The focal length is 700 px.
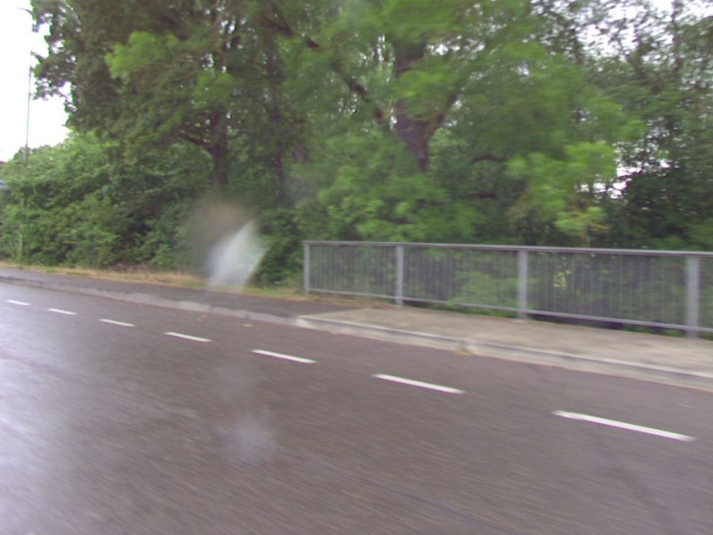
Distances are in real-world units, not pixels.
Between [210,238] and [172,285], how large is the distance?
2.87 m

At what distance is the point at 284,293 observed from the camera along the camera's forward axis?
1316cm

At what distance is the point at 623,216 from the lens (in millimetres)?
13997

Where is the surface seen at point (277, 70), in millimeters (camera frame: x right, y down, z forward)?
(-1975, -4848, 17549)

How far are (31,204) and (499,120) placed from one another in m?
16.8

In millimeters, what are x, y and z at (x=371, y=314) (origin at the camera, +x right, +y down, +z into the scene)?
(236, 634, 9948)

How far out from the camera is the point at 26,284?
1722cm

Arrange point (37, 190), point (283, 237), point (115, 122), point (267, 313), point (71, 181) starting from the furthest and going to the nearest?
point (37, 190) → point (71, 181) → point (115, 122) → point (283, 237) → point (267, 313)

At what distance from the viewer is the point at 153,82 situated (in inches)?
642

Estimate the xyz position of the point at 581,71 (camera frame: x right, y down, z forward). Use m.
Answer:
(4.15, -3.49, 12.35)

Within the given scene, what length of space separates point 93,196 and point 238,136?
980 cm

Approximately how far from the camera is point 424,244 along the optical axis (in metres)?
11.8

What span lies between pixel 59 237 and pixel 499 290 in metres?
15.1

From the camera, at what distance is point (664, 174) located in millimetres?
14322

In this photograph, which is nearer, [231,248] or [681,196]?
[681,196]

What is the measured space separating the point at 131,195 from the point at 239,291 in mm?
9154

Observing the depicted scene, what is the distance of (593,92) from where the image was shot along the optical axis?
12.2 metres

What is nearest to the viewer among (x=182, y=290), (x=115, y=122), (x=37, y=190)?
(x=182, y=290)

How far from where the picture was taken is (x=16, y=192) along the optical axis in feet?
77.6

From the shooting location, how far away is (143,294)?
1360 cm

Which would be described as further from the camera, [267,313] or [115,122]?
[115,122]

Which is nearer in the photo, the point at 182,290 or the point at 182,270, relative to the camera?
the point at 182,290

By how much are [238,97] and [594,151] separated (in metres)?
8.90
